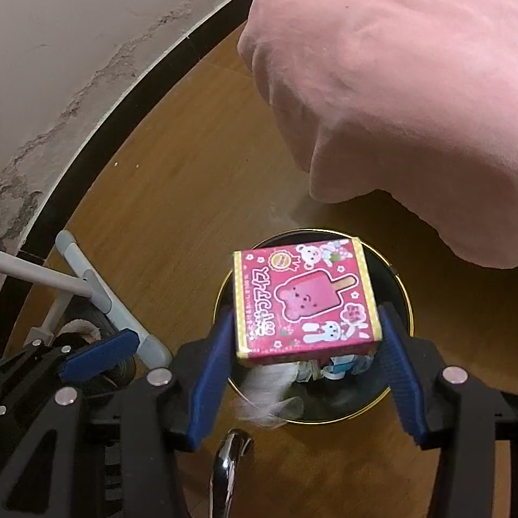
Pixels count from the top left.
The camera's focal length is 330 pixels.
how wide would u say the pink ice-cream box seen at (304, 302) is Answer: 1.9 in
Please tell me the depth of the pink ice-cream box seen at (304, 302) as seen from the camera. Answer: 4.5 in
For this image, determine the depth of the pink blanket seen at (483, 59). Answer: 9.7 in
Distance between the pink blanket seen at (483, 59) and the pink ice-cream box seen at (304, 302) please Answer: 11.3 in
